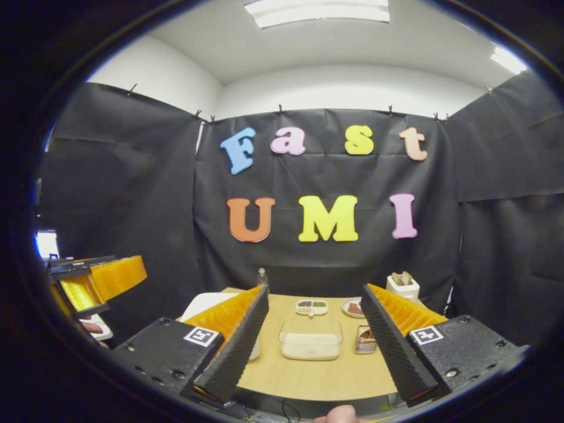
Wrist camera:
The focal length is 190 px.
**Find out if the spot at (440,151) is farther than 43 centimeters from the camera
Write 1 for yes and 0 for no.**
1

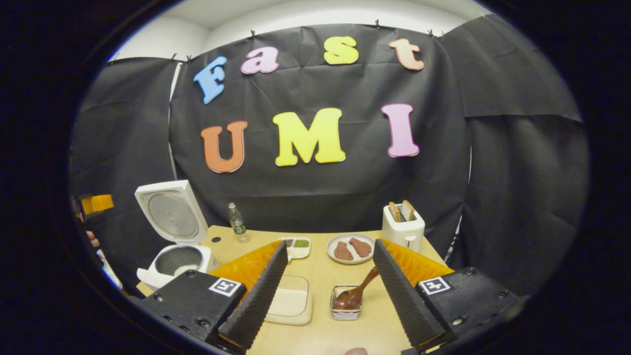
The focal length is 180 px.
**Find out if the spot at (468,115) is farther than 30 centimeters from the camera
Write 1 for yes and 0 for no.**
1

